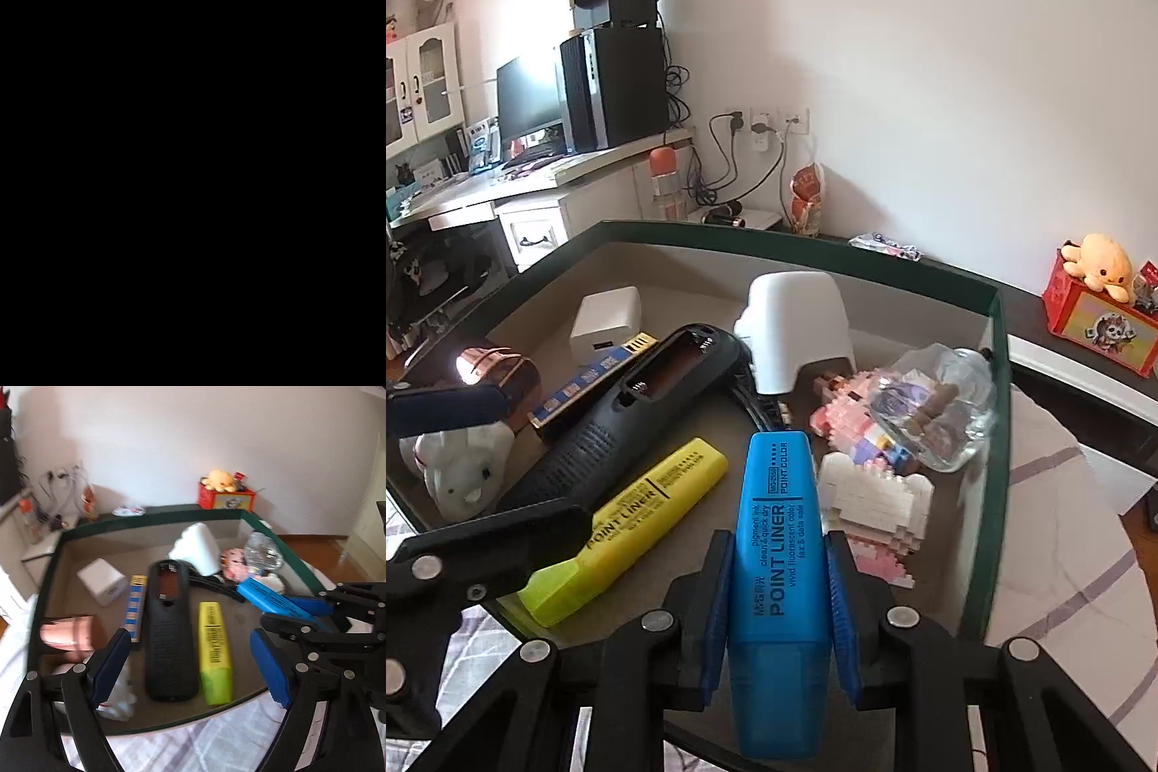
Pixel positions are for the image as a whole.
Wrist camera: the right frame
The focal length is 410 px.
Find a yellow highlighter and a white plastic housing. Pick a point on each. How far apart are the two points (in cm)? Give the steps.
Yellow highlighter: pixel (631, 519), depth ≈ 14.8 cm
White plastic housing: pixel (793, 330), depth ≈ 17.3 cm
Gap across the image ≈ 10.0 cm
Depth gap = 17.3 - 14.8 = 2.5 cm
Distance = sqrt(gap across the image^2 + depth gap^2) = sqrt(10.0^2 + 2.5^2) = 10.3 cm
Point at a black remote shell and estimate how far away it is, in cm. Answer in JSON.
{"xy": [624, 426], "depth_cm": 17.2}
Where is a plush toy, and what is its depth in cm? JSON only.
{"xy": [1101, 264], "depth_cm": 62.7}
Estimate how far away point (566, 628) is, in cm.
13.0
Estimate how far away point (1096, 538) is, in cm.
14.9
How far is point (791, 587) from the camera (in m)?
0.100
